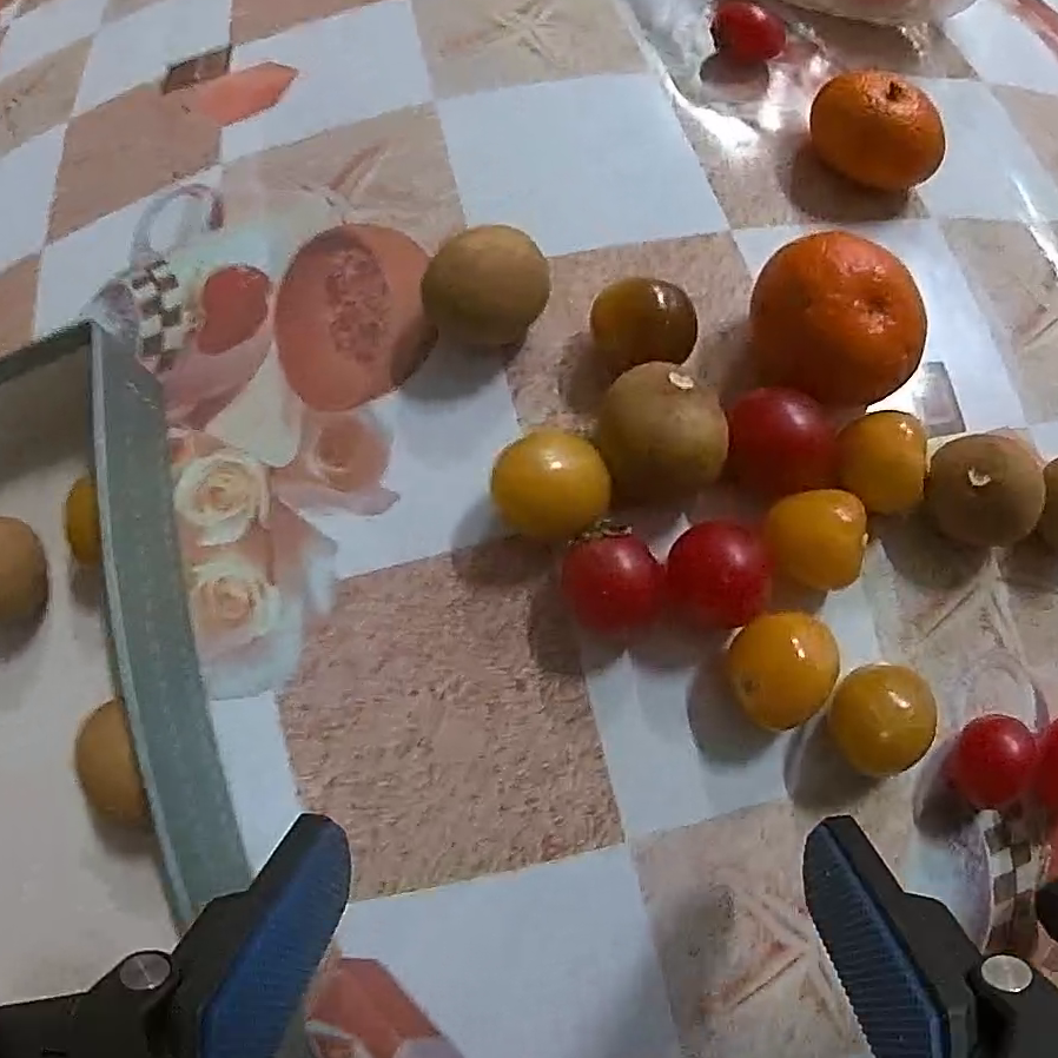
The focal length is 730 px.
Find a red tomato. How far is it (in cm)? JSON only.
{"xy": [715, 563], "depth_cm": 13.0}
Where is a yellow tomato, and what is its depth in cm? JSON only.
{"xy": [780, 663], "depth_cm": 12.8}
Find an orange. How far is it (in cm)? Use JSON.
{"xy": [839, 318], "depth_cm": 12.5}
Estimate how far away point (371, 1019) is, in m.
0.135
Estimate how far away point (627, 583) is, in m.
0.131
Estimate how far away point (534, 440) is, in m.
0.131
